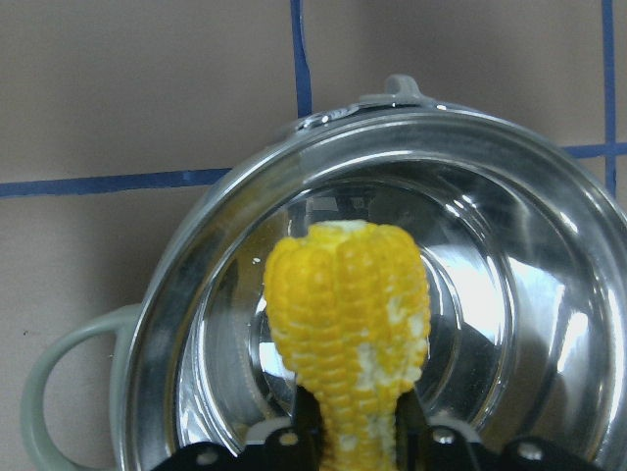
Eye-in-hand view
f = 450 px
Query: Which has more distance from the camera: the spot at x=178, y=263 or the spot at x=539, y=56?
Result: The spot at x=539, y=56.
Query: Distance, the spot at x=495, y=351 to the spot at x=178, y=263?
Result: 20.5 cm.
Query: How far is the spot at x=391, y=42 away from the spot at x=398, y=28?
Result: 1.0 cm.
